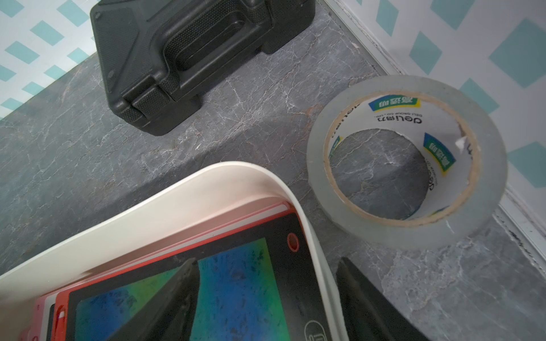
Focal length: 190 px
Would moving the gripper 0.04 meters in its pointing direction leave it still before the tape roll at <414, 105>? Yes.
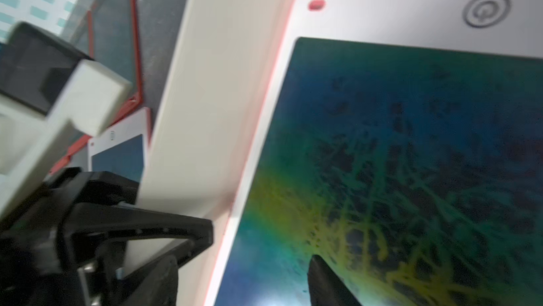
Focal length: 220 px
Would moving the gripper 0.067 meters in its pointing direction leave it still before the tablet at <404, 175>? No.
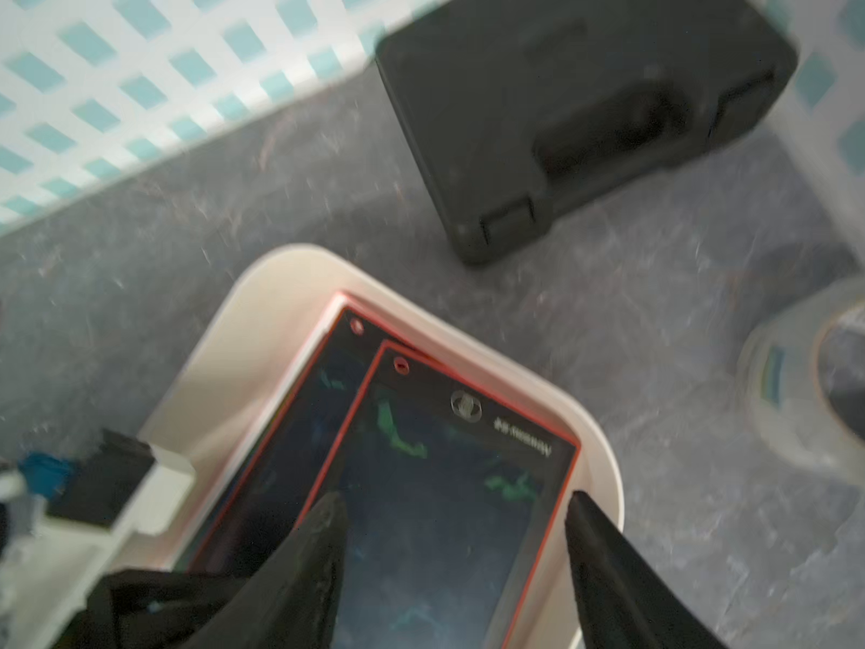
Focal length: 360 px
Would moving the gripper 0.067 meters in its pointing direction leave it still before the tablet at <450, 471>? Yes.
